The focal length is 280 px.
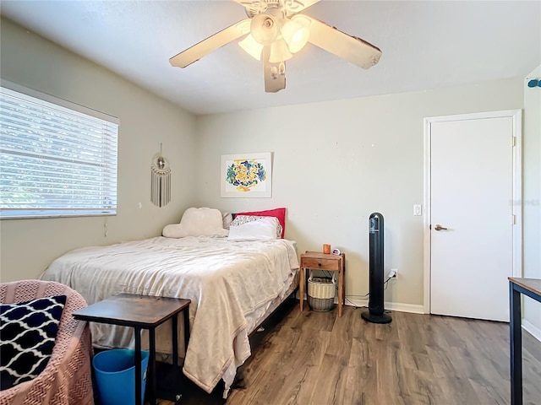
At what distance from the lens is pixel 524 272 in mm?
2738

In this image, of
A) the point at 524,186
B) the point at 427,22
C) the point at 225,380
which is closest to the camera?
the point at 225,380

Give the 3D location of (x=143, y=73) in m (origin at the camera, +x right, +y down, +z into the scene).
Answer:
(-1.22, -1.24, 2.74)

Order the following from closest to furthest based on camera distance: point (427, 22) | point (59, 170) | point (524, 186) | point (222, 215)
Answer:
point (427, 22)
point (59, 170)
point (524, 186)
point (222, 215)

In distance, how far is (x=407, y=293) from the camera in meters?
3.11

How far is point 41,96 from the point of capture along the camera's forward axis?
2.16 metres

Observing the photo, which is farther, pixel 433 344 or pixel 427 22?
pixel 433 344

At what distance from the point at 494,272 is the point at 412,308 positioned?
0.85 metres

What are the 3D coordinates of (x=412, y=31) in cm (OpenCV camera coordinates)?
(100, -121, 201)

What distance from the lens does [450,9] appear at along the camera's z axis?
1778mm

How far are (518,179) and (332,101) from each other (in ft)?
6.72

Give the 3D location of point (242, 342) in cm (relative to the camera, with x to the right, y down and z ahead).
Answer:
(-17, 85, 172)

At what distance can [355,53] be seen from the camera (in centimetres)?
162

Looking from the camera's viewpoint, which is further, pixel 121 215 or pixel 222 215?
pixel 222 215

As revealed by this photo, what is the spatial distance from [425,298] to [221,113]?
11.1 feet

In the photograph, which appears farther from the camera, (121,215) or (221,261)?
(121,215)

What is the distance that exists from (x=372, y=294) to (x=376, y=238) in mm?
576

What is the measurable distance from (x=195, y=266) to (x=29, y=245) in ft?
4.27

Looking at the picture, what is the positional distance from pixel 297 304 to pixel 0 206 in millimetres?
2820

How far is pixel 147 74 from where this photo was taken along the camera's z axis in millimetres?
2752

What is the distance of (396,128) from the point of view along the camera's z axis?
320 centimetres

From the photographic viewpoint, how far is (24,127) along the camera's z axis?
206 centimetres

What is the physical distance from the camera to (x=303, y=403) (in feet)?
5.32
